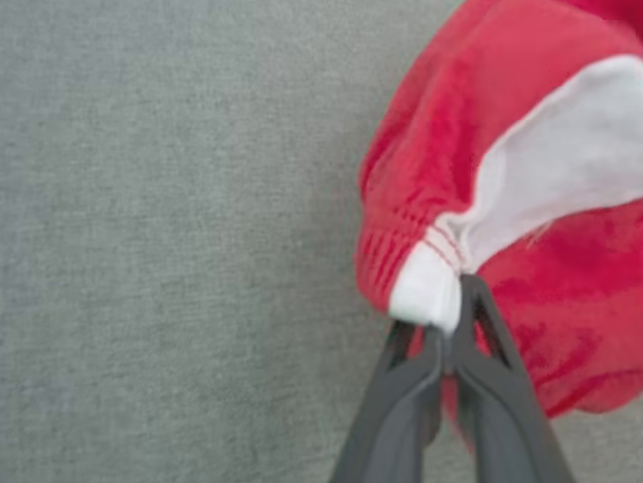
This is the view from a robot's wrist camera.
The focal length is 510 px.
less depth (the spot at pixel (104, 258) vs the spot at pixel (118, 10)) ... the spot at pixel (104, 258)
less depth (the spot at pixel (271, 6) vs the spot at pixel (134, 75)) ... the spot at pixel (134, 75)
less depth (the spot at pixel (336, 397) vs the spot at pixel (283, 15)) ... the spot at pixel (336, 397)
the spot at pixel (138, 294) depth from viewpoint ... 16.1 centimetres
